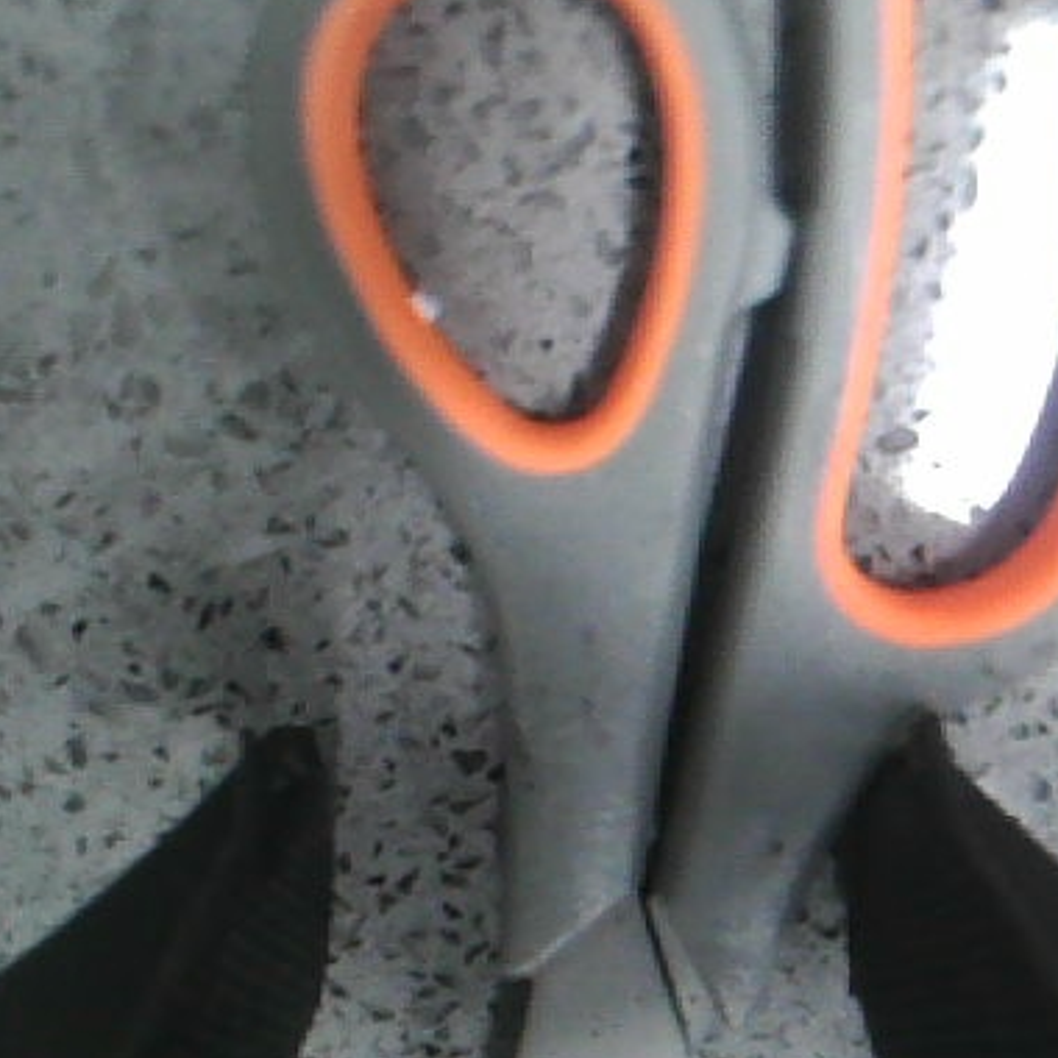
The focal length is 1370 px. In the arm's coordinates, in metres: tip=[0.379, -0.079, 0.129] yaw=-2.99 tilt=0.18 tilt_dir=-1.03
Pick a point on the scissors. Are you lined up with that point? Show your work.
Scissors: at (641, 900)
Where the gripper would land: (603, 790)
Error right in the image: about 0.004 m
Error up in the image: about -0.010 m
Image right, in the arm's axes = (cos(yaw), sin(yaw)) = (cos(-2.99), sin(-2.99)) = (-0.989, -0.151)
Image up, in the arm's axes = (-sin(yaw), cos(yaw)) = (0.151, -0.989)
Move = error right * image right + error up * image up = 0.004 * (-0.989, -0.151) + (-0.010) * (0.151, -0.989) = (-0.005, 0.009) m
Goal = tip + move = (0.379, -0.079) + (-0.005, 0.009) = (0.374, -0.070) m
Distance to move = sqrt((-0.005)^2 + 0.009^2) = 0.010 m
Lined up (within 0.02 m)? 0.010 < 0.02, so yes
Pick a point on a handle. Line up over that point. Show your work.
Handle: at (797, 719)
Where the gripper would land: (603, 790)
Error right in the image: about 0.016 m
Error up in the image: about 0.009 m
Image right, in the arm's axes = (cos(yaw), sin(yaw)) = (cos(-2.99), sin(-2.99)) = (-0.989, -0.151)
Image up, in the arm's axes = (-sin(yaw), cos(yaw)) = (0.151, -0.989)
Move = error right * image right + error up * image up = 0.016 * (-0.989, -0.151) + 0.009 * (0.151, -0.989) = (-0.014, -0.011) m
Goal = tip + move = (0.379, -0.079) + (-0.014, -0.011) = (0.365, -0.090) m
Distance to move = sqrt((-0.014)^2 + (-0.011)^2) = 0.018 m
Lined up already (within 0.02 m)? 0.018 < 0.02, so yes
